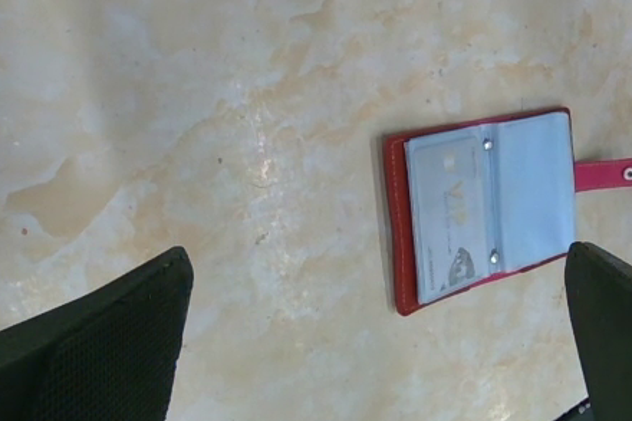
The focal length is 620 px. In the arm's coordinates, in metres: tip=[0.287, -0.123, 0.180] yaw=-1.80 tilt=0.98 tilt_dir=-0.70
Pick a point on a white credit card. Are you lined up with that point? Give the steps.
White credit card: pixel (445, 157)
Going straight down, the gripper lands at: (181, 210)
Error right in the picture: about 0.149 m
Error up in the picture: about 0.025 m
Picture right, in the arm's axes = (cos(yaw), sin(yaw)) = (cos(-1.80), sin(-1.80)) = (-0.227, -0.974)
Picture up, in the arm's axes = (-sin(yaw), cos(yaw)) = (0.974, -0.227)
Move = error right * picture right + error up * picture up = 0.149 * (-0.227, -0.974) + 0.025 * (0.974, -0.227) = (-0.009, -0.151) m
Target = tip + move = (0.287, -0.123) + (-0.009, -0.151) = (0.278, -0.274) m
Distance to move = sqrt((-0.009)^2 + (-0.151)^2) = 0.151 m
Lined up (within 0.02 m)? 0.151 >= 0.02, so no
